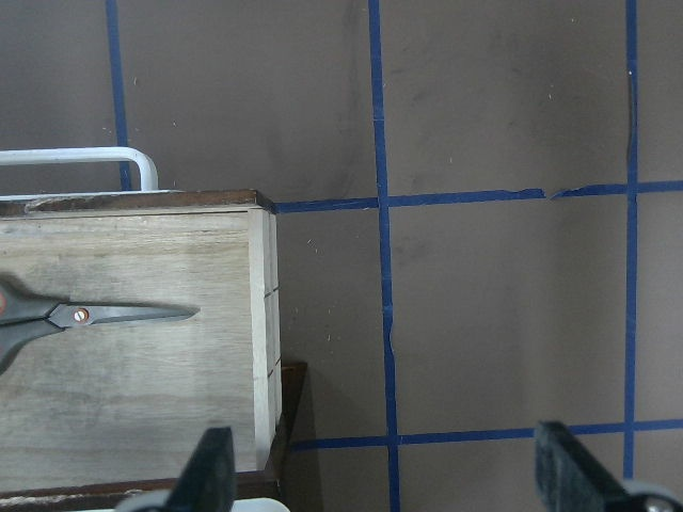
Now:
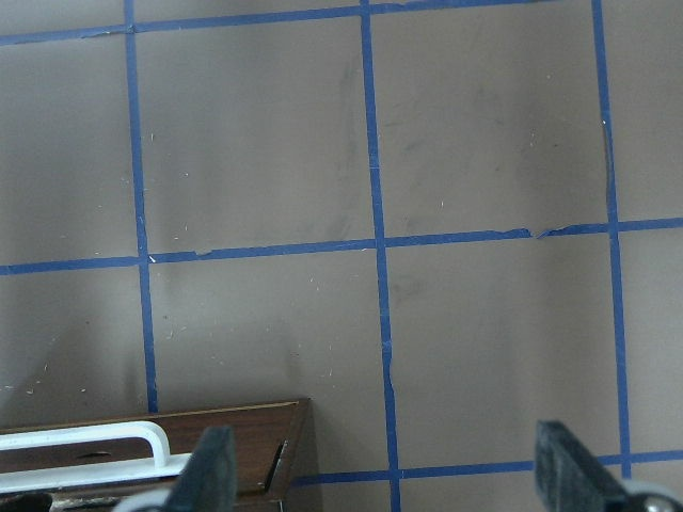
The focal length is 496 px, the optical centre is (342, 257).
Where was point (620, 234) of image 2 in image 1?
[639, 195]
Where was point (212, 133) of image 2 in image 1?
[201, 78]
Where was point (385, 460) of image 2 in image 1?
[384, 426]
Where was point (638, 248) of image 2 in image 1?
[657, 211]
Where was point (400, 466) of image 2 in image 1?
[399, 432]
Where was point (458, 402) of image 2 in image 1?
[460, 369]
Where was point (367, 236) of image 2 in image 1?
[369, 194]
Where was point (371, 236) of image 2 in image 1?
[374, 194]
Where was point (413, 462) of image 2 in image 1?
[412, 428]
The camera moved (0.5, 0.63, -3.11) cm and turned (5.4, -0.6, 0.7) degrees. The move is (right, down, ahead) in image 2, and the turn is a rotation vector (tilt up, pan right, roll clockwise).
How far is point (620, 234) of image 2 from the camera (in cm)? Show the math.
Same point in image 1: (639, 195)
Lens distortion: small
With the camera's turn undone = (639, 195) rotated by (-5.4, 0.6, -0.7) degrees = (643, 238)
Disparity in x = 643 − 620 = 23 px
Pixels from centre = 643 − 342 = 301 px
Depth = (focal length × move right − pixels from centre × move ahead) / disparity = (496 × 0.5 − 301 × (-3.11)) / 23 = (248 − (-936.11)) / 23 = 1184.11 / 23 = 51.5 cm
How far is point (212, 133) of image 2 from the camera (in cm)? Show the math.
Same point in image 1: (201, 78)
Lens distortion: small
With the camera's turn undone = (201, 78) rotated by (-5.4, 0.6, -0.7) degrees = (209, 131)
Disparity in x = 209 − 212 = -3 px, too small to triangulate
Depth by eye ≈ 50.7 cm
